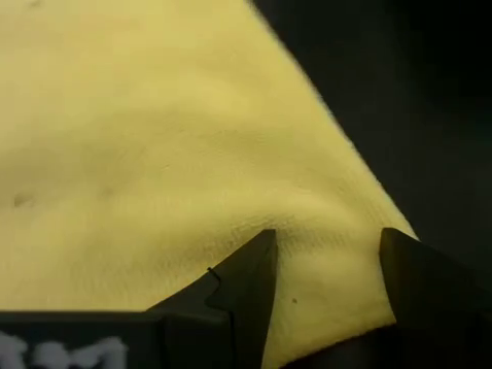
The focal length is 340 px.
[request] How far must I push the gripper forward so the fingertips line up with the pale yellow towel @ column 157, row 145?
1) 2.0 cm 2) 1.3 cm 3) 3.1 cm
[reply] 3
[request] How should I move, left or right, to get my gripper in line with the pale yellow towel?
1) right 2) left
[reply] 2
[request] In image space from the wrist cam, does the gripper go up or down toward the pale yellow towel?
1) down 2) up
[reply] 2
